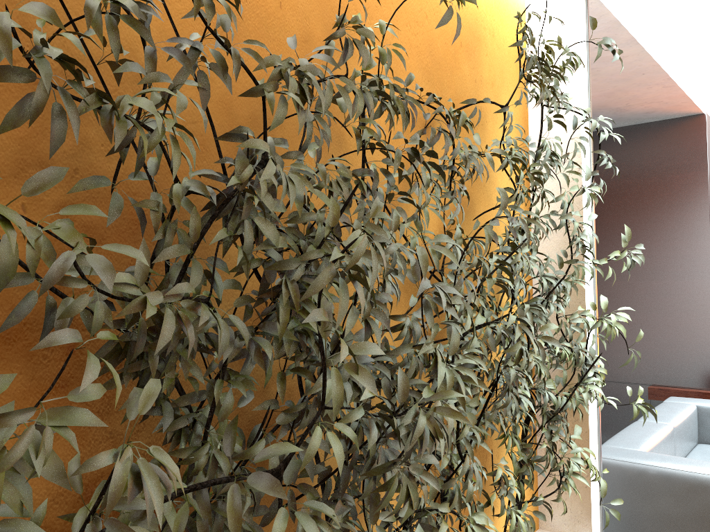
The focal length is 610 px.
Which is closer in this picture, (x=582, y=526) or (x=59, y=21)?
(x=59, y=21)

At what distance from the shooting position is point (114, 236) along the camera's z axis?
128cm

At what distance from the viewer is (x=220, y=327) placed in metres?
1.06

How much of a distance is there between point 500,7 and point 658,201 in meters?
3.52

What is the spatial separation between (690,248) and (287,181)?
16.9 ft

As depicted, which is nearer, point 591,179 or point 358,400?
point 358,400

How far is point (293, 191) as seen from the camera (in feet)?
4.05

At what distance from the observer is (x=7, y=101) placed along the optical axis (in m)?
1.13

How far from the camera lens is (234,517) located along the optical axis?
0.88 metres

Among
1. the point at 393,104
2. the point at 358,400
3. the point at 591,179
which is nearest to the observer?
the point at 358,400

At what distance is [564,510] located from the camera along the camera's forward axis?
2.20 m

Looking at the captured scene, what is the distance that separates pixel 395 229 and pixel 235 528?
79cm

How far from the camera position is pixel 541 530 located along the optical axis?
292 cm

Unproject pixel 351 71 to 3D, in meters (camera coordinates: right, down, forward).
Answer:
(-0.01, -0.61, 1.92)

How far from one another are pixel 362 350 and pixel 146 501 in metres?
0.43

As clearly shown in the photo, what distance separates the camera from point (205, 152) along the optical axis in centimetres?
147

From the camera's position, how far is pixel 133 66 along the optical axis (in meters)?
1.06

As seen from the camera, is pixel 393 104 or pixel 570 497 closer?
pixel 393 104

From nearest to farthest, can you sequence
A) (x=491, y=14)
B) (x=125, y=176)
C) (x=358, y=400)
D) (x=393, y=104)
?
(x=125, y=176) → (x=358, y=400) → (x=393, y=104) → (x=491, y=14)

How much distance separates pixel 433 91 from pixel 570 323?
111 cm

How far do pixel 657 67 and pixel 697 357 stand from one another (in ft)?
8.62

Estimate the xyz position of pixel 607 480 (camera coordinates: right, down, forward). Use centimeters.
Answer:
(130, 111, 317)

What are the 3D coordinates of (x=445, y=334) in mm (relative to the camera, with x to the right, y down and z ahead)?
(341, 260, 2316)
